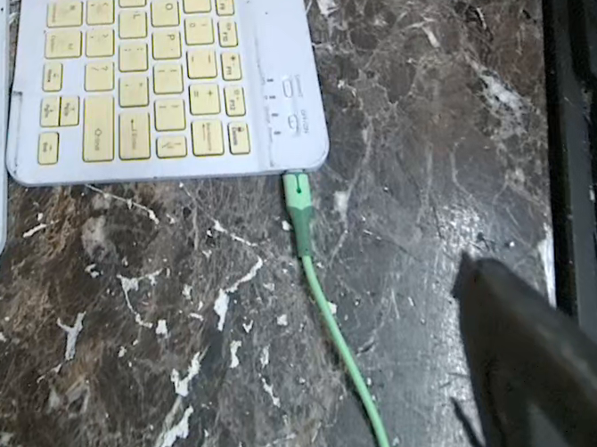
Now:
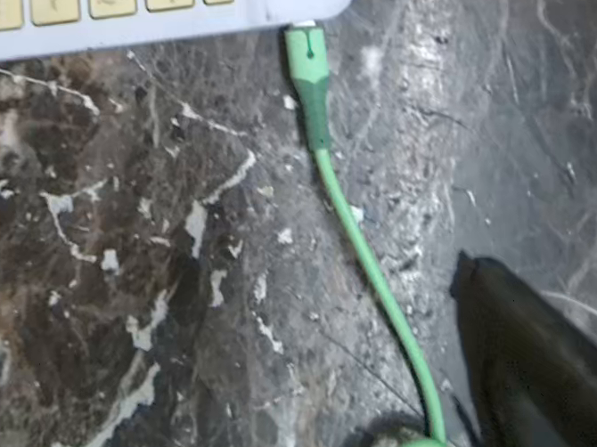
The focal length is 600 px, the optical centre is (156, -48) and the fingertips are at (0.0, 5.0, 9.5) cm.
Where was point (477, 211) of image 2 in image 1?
[414, 312]
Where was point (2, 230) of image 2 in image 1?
[90, 299]
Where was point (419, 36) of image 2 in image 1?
[372, 186]
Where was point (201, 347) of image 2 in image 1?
[222, 397]
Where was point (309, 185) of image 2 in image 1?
[298, 285]
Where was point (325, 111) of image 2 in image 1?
[309, 232]
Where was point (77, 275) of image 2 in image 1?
[138, 336]
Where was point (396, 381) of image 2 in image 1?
[360, 435]
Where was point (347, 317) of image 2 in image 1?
[325, 383]
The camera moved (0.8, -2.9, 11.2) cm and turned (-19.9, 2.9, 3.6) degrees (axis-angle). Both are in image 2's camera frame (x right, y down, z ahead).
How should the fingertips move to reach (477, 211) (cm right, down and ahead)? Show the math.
In image 1: (414, 312)
Lens distortion: small, but non-square pixels can throw off triangulation
Depth by eye: about 16.7 cm
Right of the camera: about 9.0 cm
Down from the camera: about 6.8 cm
From the fingertips = (right, down, depth) - fingertips = (9.0, 6.8, 16.7) - (0.0, 5.0, 9.5) = (9.0, 1.8, 7.2) cm
Would closing now pinch that exact spot? no
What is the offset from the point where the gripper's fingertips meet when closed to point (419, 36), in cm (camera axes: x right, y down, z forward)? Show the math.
In image 1: (372, 186)
Lens distortion: small
Corrected for the turn = (372, 186) rotated by (19.9, -2.9, -3.6) degrees = (332, -47)
Parallax in x = 332 - 419 = -87 px
Pixels from centre = 332 - 156 = 176 px
Depth = (focal length * move right - pixels from centre * move ahead) / parallax = (600 * 0.8 - 176 * 11.2) / (-87) = (480 - 1971.2) / (-87) = -1491.2 / (-87) = 17.1 cm
Right of the camera = (x - centre x) * depth / focal length = (419 - 156) * 17.1 / 600 = 7.5 cm
Down from the camera = (y - centre y) * depth / focal length = (36 - (-48)) * 17.1 / 600 = 2.4 cm
From the fingertips = (right, down, depth) - fingertips = (7.5, 2.4, 17.1) - (0.0, 5.0, 9.5) = (7.5, -2.6, 7.6) cm
Would closing now pinch that exact spot? no
